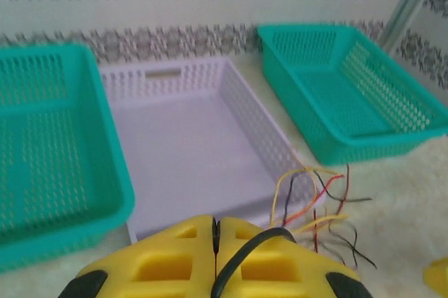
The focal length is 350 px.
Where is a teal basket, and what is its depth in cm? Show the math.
Position in the image: (357, 108)
Endpoints: (263, 25), (402, 153)
Apparent size = √((402 − 263)² + (153 − 25)²) = 189 px
Real size ≈ 36.5 cm
Depth = focal length × real size ÷ apparent size = 350 × 36.5 ÷ 189 = 67.6 cm
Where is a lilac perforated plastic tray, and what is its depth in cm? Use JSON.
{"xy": [206, 152], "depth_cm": 58.3}
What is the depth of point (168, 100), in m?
0.662
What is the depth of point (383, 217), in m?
0.543
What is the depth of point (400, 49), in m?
0.891
